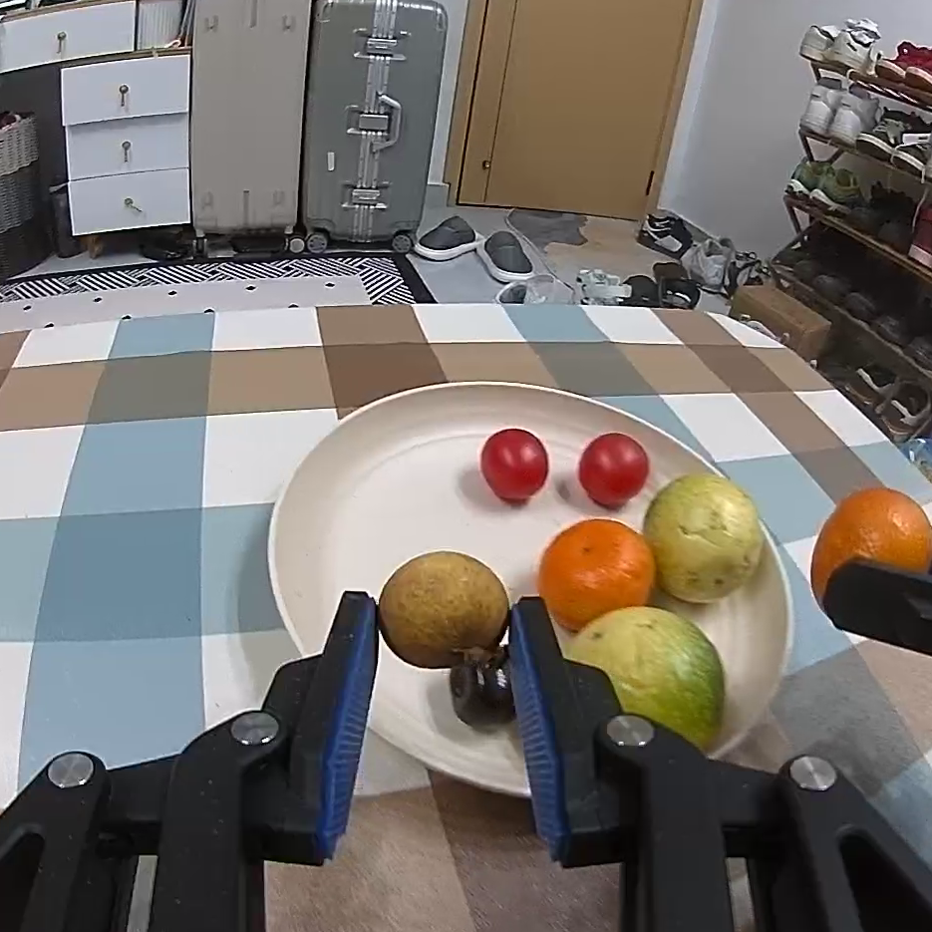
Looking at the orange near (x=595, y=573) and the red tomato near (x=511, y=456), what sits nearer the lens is the orange.
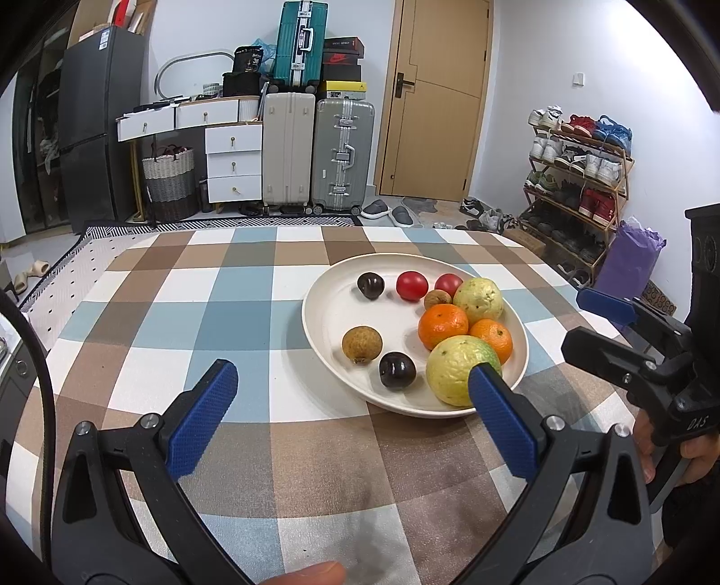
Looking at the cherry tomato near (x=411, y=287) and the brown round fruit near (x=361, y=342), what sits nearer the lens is the brown round fruit.
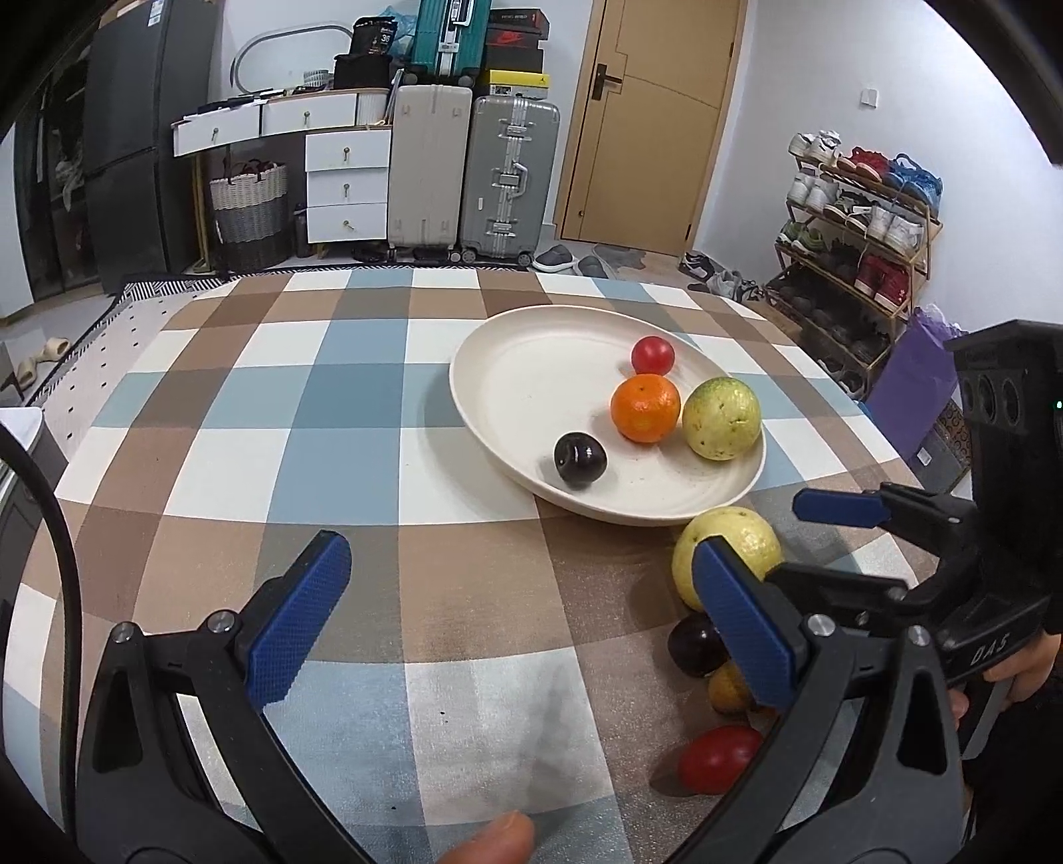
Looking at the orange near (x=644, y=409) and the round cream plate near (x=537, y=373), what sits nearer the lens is the orange.
